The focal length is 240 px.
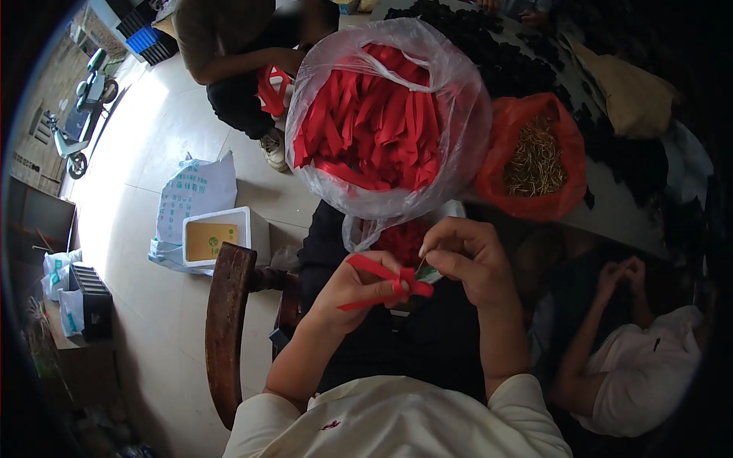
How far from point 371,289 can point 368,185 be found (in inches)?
6.77

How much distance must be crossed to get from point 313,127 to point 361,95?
0.088 metres

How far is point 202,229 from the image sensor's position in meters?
0.760

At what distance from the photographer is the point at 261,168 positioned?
0.967 metres

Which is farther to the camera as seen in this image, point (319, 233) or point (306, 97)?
point (319, 233)

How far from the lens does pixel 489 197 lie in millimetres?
296

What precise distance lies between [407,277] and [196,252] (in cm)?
82.3

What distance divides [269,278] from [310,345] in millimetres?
318

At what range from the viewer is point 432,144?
29.0cm

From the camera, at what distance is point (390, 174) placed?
12.95 inches

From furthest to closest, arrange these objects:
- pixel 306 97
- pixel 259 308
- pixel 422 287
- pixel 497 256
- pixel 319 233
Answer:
pixel 259 308
pixel 319 233
pixel 306 97
pixel 422 287
pixel 497 256

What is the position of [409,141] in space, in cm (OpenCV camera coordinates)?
(5.9, -11.9, 29.9)

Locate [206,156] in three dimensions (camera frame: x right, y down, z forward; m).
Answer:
(-0.863, -0.396, 1.005)

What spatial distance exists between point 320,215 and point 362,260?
38.7 cm

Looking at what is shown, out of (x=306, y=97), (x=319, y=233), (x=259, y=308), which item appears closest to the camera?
(x=306, y=97)

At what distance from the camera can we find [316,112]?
31.3 centimetres

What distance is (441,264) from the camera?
19.4cm

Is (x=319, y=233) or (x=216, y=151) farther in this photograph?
(x=216, y=151)

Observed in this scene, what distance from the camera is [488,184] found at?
11.46 inches

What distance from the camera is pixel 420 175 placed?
29.4 cm

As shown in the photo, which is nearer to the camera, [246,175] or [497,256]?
[497,256]

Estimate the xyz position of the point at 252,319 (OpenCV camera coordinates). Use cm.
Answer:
(-48.0, 38.1, 85.7)

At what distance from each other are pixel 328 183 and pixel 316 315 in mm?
184
